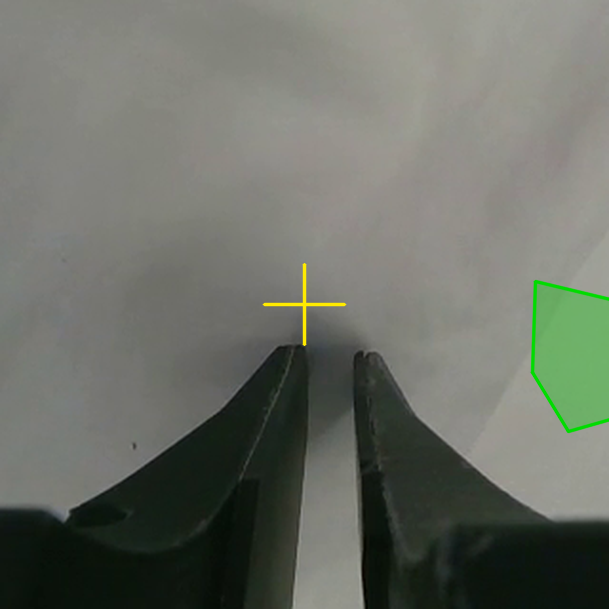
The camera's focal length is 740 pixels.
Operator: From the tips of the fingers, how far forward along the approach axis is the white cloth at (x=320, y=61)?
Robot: 34 millimetres
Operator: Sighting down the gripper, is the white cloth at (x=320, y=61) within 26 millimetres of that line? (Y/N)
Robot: N
